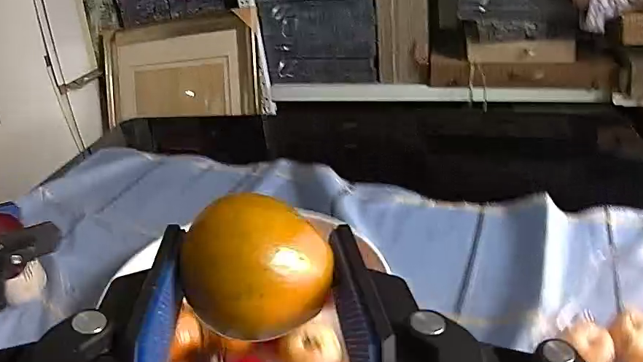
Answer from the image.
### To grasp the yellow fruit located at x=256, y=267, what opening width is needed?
1.5 inches.

